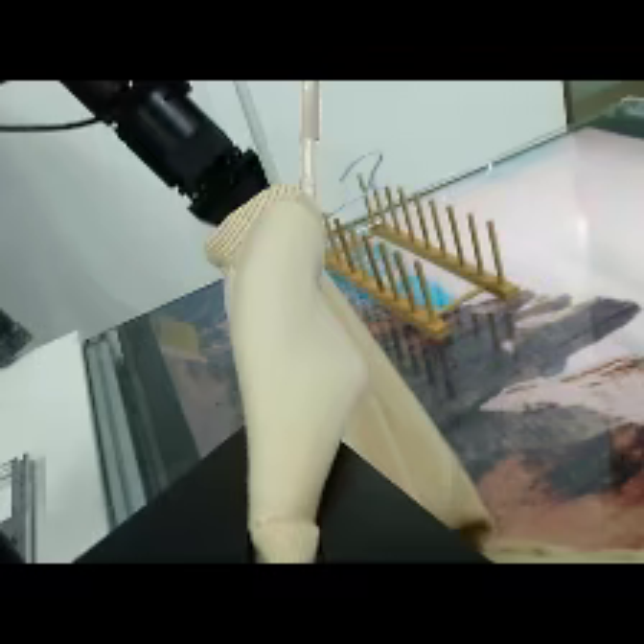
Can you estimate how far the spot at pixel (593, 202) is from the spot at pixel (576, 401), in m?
0.487
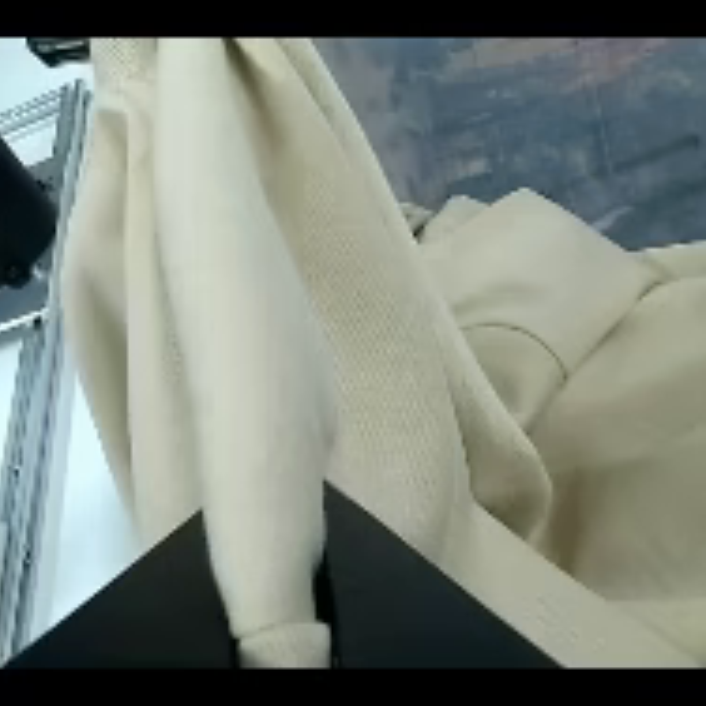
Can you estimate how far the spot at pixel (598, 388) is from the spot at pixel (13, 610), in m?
0.314
